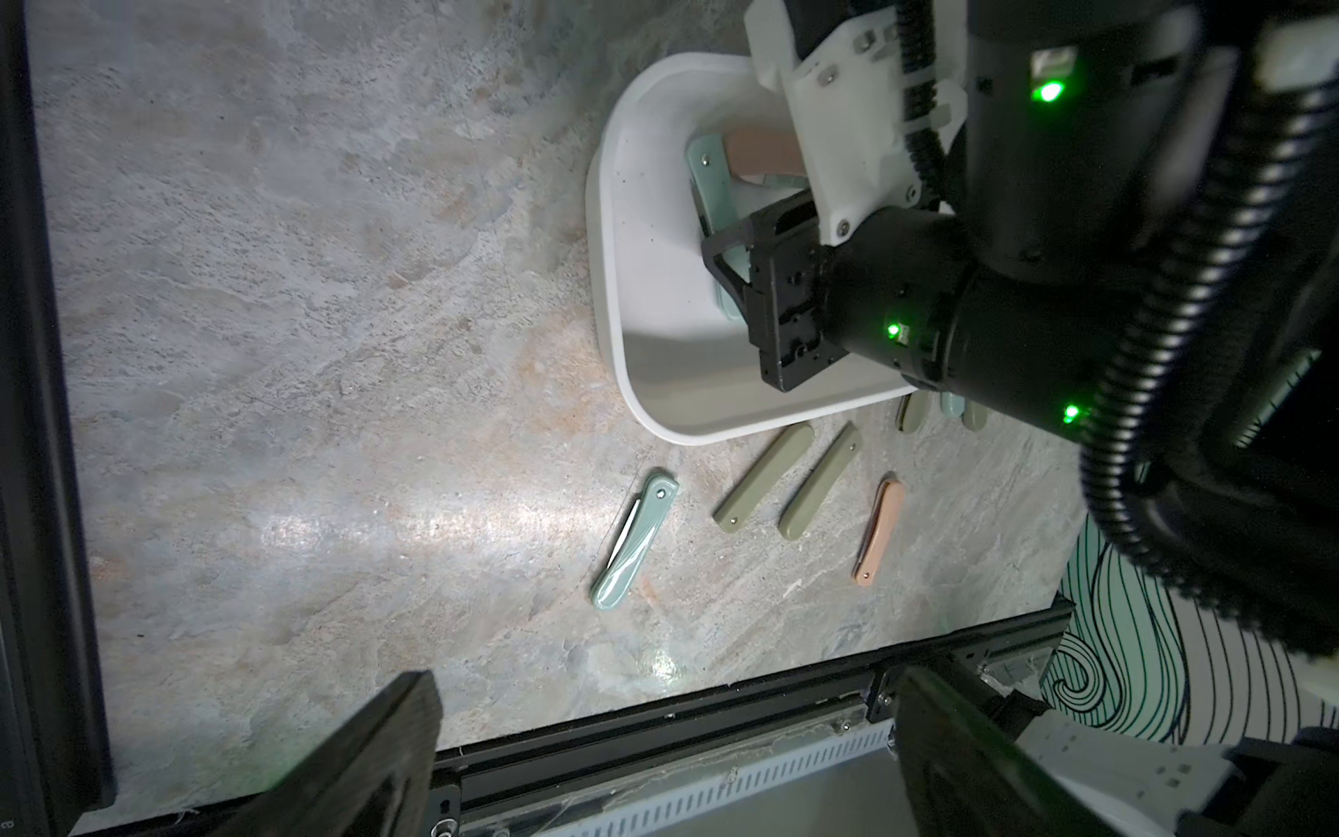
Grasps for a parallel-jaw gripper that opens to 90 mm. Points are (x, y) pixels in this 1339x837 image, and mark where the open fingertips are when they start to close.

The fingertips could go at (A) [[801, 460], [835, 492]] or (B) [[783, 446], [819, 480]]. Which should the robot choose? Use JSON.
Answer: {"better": "A", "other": "finger_hits_object"}

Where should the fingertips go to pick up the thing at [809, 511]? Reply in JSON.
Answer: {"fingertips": [[801, 458], [823, 511]]}

